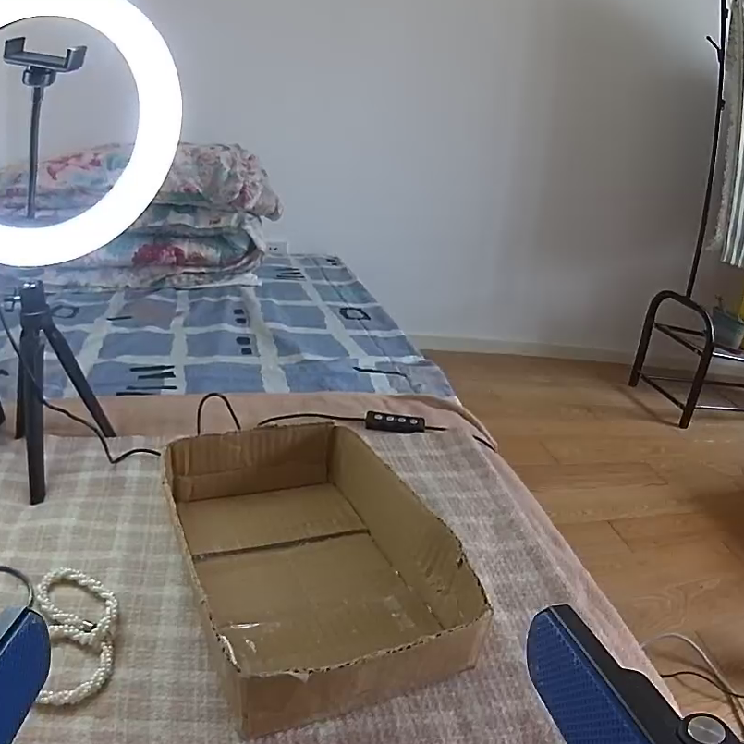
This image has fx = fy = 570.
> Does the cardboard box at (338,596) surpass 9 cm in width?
yep
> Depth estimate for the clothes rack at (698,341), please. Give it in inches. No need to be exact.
It's roughly 60 in from the lens.
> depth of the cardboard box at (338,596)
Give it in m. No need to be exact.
It's 0.41 m away.
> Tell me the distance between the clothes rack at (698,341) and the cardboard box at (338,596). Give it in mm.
It comes to 1813 mm.
